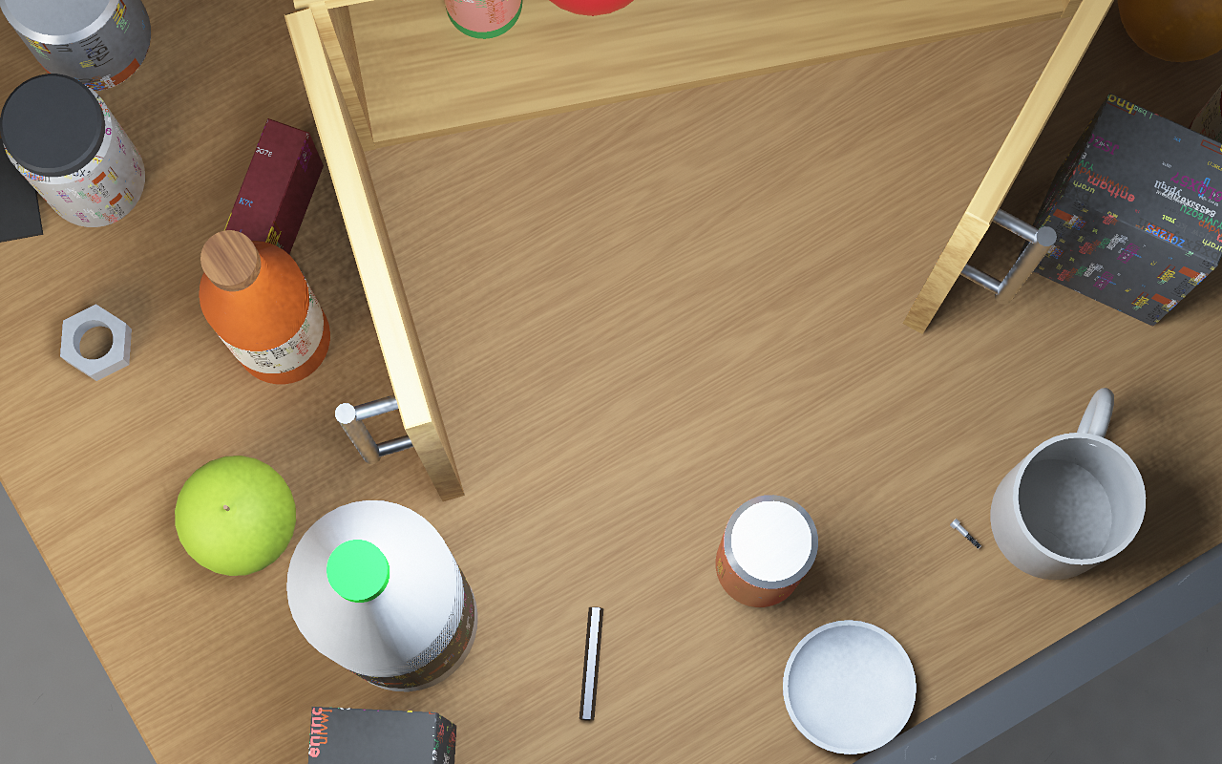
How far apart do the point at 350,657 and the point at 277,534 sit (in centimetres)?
21.7

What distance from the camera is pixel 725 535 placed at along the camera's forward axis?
1.509 m

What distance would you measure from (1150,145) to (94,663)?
4.287 ft

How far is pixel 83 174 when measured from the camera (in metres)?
1.556

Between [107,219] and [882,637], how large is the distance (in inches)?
21.15

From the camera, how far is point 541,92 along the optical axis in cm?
167.0

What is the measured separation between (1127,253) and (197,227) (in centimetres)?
56.9

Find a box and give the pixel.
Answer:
(277, 186)

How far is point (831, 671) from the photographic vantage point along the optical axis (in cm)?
162.2

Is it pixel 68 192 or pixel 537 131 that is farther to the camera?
pixel 537 131

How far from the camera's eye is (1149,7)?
1.630m

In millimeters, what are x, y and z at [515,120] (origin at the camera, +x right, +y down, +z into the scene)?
(-60, -163, 1680)

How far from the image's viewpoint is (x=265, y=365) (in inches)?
62.51

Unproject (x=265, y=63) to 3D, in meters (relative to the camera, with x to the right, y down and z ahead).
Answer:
(-0.217, -0.200, 1.690)

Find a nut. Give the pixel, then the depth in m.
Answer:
(83, 325), 1.646 m

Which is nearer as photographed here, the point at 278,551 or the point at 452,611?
the point at 452,611

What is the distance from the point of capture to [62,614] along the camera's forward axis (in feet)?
8.130

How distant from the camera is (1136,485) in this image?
5.101 ft
